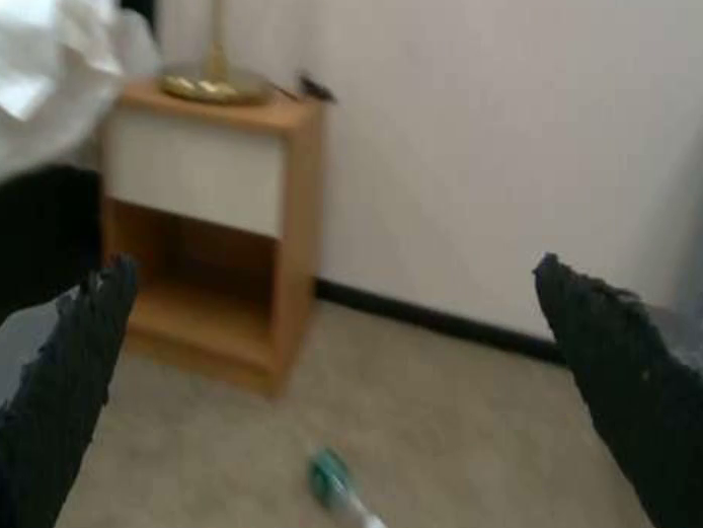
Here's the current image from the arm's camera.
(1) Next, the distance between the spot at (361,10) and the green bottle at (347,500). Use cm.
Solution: It comes to 79.6 centimeters.
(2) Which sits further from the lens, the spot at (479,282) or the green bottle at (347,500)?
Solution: The spot at (479,282) lies farther out.
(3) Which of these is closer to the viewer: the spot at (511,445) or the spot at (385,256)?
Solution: I'd say the spot at (511,445).
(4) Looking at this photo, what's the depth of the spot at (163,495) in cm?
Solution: Its depth is about 78.8 centimeters.
